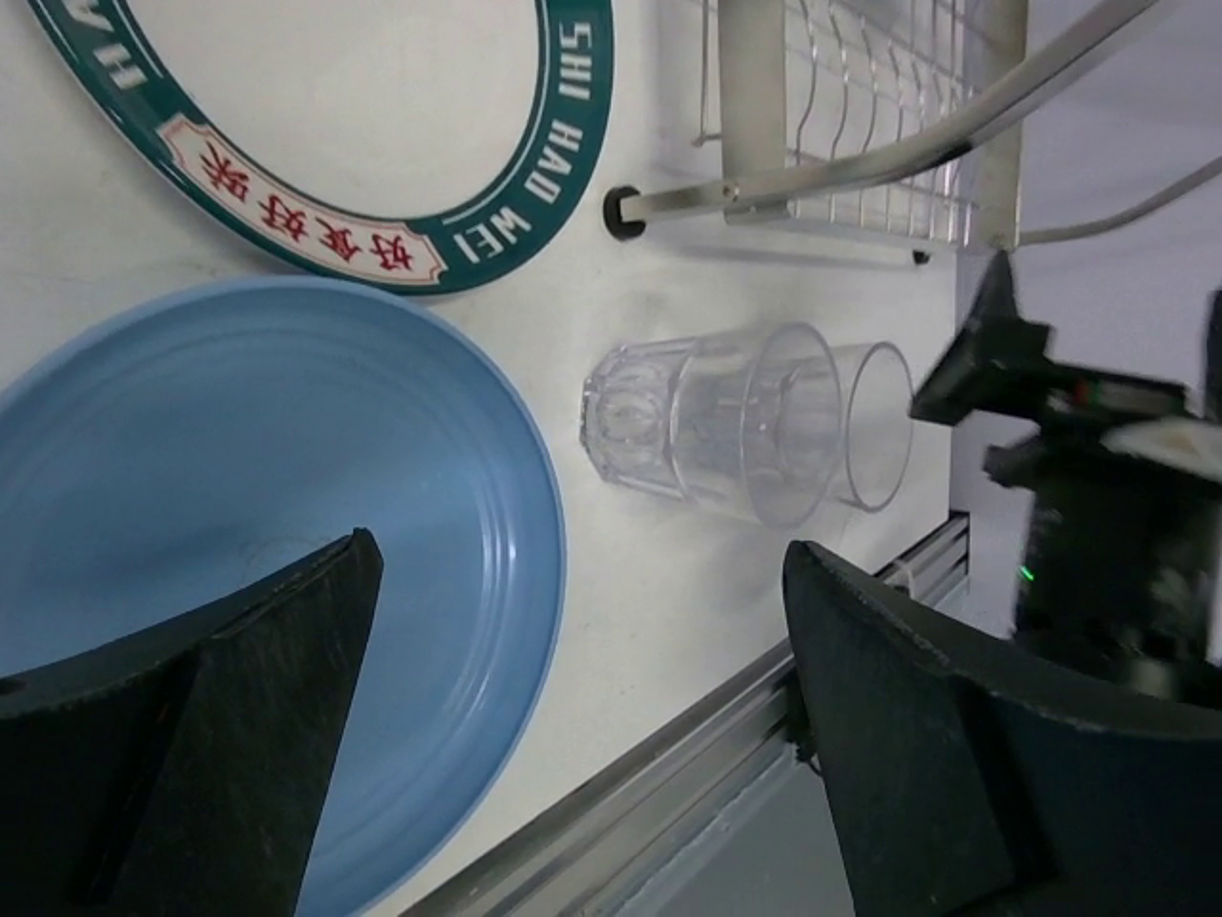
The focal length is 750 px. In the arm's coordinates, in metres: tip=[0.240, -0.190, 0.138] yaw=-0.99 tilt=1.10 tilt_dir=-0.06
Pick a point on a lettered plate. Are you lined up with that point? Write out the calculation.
Lettered plate: pixel (312, 123)
Spot straight below the gripper: (285, 496)
Gap right in the image ~ 0.011 m
Gap up in the image ~ 0.115 m
Image right, in the arm's axes = (cos(yaw), sin(yaw)) = (cos(-0.99), sin(-0.99)) = (0.549, -0.836)
Image up, in the arm's axes = (-sin(yaw), cos(yaw)) = (0.836, 0.549)
Move = gap right * image right + gap up * image up = 0.011 * (0.549, -0.836) + 0.115 * (0.836, 0.549) = (0.102, 0.054) m
Target = tip + move = (0.240, -0.190) + (0.102, 0.054) = (0.342, -0.136) m
Length of the move = sqrt(0.102**2 + 0.054**2) = 0.115 m
Lined up (within 0.02 m)? 0.115 >= 0.02, so no
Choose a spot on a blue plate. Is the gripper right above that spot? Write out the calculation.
Blue plate: pixel (231, 425)
Spot straight below the gripper: (285, 496)
Gap right in the image ~ -0.016 m
Gap up in the image ~ 0.023 m
Image right, in the arm's axes = (cos(yaw), sin(yaw)) = (cos(-0.99), sin(-0.99)) = (0.549, -0.836)
Image up, in the arm's axes = (-sin(yaw), cos(yaw)) = (0.836, 0.549)
Move = gap right * image right + gap up * image up = -0.016 * (0.549, -0.836) + 0.023 * (0.836, 0.549) = (0.010, 0.026) m
Target = tip + move = (0.240, -0.190) + (0.010, 0.026) = (0.250, -0.164) m
Length of the move = sqrt(0.010**2 + 0.026**2) = 0.028 m
Lined up (within 0.02 m)? 0.028 >= 0.02, so no
